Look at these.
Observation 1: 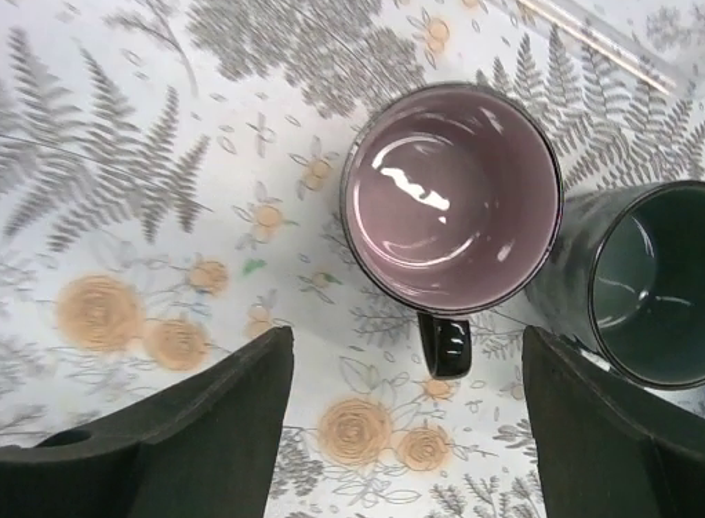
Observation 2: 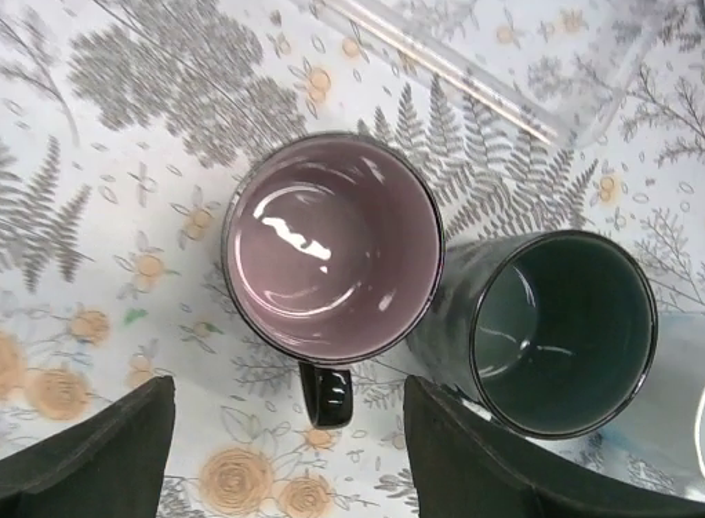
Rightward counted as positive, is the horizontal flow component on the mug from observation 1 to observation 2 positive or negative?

negative

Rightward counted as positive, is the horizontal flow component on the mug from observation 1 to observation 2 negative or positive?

negative

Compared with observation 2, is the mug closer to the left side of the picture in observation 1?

no

